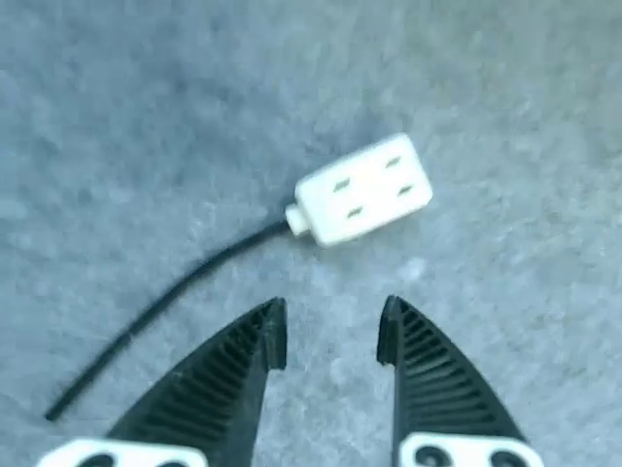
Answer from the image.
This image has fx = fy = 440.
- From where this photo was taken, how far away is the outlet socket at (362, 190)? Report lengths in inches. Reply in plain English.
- Relative to the camera, the outlet socket at (362, 190) sits at a depth of 6.7 inches.
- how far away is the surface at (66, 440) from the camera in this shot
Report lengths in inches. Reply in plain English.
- The surface at (66, 440) is at a depth of 7.1 inches.
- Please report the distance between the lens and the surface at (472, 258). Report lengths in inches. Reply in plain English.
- In camera coordinates, the surface at (472, 258) has a depth of 7.7 inches.
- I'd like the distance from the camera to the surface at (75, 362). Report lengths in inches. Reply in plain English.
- Judging by eye, the surface at (75, 362) is 7.0 inches from the camera.
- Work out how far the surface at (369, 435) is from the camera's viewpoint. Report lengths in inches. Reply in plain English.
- The surface at (369, 435) is at a depth of 7.6 inches.
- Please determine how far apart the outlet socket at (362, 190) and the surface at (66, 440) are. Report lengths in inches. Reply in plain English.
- The distance of the outlet socket at (362, 190) from the surface at (66, 440) is about 6.2 inches.
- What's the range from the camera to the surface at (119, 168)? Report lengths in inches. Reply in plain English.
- The surface at (119, 168) has a depth from the camera of 6.9 inches.
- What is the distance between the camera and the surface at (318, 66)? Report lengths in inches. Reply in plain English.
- Seen from the camera, the surface at (318, 66) lies at a depth of 7.2 inches.
